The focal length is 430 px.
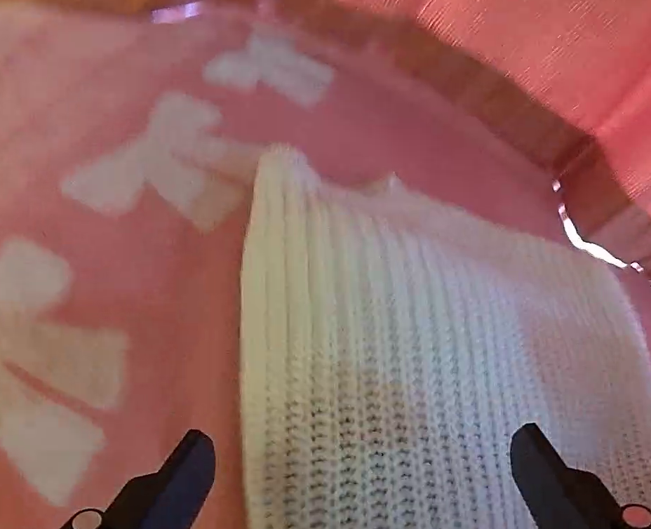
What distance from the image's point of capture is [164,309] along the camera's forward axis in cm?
17.8

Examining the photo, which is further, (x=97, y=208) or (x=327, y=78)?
(x=327, y=78)

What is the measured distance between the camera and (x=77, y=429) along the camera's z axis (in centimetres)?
13.4

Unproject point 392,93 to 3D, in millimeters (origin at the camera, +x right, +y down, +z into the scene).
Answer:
(57, -153, 363)

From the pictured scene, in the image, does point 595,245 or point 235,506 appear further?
point 595,245

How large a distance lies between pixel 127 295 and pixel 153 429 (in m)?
0.059

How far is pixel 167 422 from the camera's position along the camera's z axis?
15.1 centimetres

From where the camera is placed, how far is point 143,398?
0.500 ft

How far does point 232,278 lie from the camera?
0.201 meters

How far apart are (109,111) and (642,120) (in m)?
0.437

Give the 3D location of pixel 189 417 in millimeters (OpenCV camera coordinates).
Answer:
(-54, 58, 156)

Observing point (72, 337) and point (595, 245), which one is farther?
point (595, 245)

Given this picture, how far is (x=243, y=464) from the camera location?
0.501ft

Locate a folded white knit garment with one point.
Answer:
(432, 452)

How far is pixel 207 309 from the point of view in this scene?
186mm

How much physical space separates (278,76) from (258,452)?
273mm

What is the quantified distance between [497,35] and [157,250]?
1.014 ft

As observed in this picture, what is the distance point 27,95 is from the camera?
0.686ft
